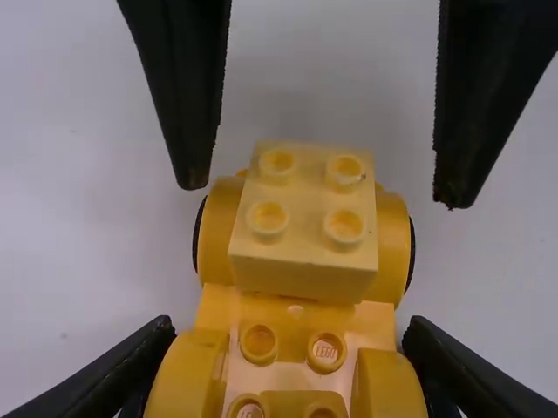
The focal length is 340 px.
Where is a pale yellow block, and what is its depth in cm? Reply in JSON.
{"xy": [302, 226], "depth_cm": 7.8}
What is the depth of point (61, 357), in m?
0.100
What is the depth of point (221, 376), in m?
0.078
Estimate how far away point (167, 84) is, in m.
0.072
